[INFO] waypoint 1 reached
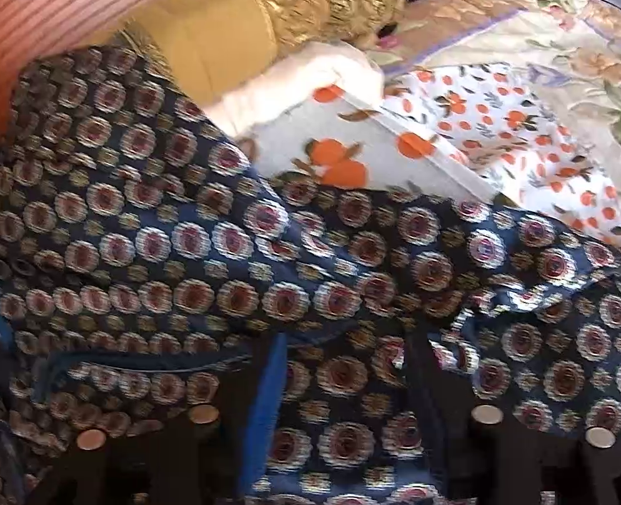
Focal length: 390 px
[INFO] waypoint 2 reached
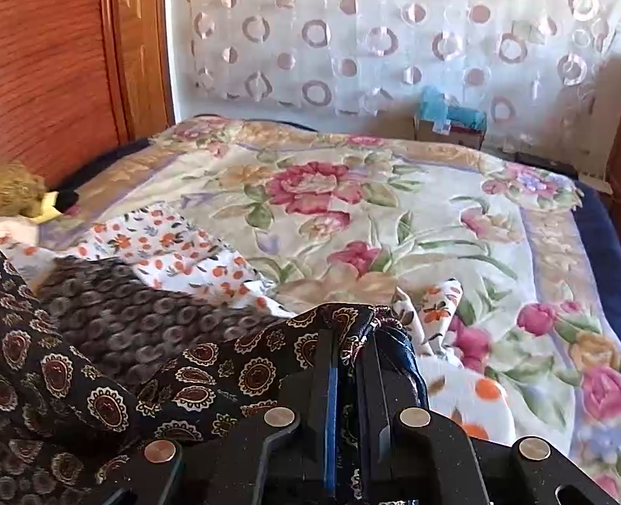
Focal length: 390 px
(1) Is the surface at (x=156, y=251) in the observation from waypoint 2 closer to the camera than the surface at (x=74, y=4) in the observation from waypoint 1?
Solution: no
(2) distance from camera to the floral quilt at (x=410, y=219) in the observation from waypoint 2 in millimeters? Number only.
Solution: 835
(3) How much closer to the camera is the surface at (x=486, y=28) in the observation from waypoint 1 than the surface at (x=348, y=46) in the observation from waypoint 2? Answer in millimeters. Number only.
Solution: 1084
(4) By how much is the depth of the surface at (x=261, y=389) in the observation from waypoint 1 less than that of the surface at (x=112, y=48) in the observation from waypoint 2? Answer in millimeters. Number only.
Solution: 905
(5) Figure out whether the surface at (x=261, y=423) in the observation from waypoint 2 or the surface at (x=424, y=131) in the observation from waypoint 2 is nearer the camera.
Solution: surface at (x=261, y=423) in the observation from waypoint 2
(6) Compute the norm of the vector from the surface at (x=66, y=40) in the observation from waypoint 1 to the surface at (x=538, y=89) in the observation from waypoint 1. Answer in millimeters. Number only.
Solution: 742
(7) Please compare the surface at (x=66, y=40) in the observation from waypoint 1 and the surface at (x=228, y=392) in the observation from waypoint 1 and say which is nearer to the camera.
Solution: surface at (x=228, y=392) in the observation from waypoint 1
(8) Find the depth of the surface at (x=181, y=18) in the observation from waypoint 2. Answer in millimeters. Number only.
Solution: 1740
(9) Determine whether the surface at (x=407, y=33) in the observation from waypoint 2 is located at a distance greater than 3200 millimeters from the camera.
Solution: no
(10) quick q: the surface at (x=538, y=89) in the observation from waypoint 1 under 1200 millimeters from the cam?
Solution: yes
